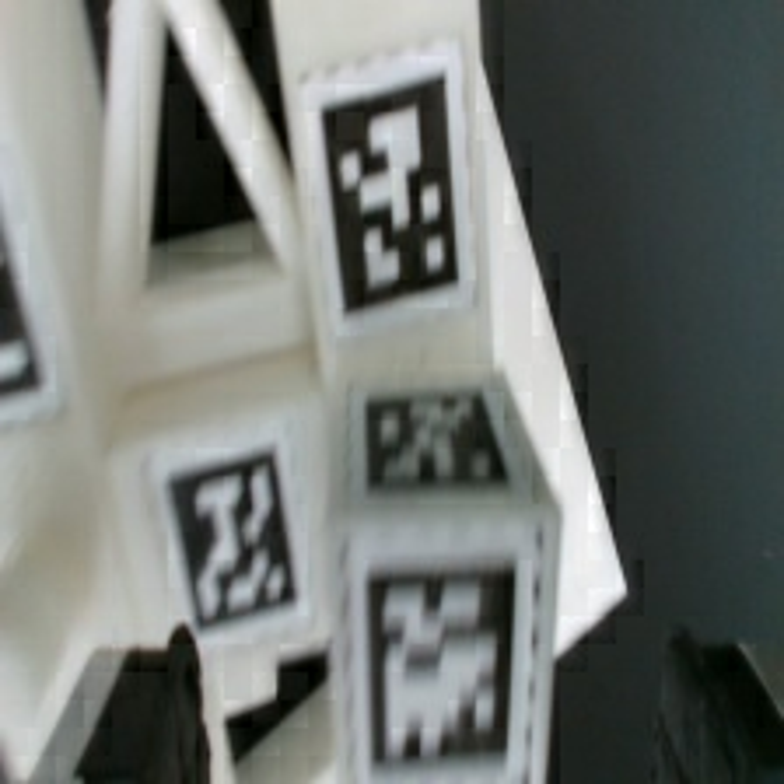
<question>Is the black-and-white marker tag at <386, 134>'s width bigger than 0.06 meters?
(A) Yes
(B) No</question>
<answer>(B)</answer>
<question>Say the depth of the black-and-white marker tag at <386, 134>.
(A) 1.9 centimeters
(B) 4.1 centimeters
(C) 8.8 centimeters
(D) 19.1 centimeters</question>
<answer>(C)</answer>
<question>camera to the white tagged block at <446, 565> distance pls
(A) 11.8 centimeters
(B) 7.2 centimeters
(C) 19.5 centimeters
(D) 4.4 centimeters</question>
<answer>(B)</answer>
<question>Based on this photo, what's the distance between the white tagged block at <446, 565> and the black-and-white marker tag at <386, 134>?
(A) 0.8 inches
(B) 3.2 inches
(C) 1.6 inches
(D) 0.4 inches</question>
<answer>(C)</answer>
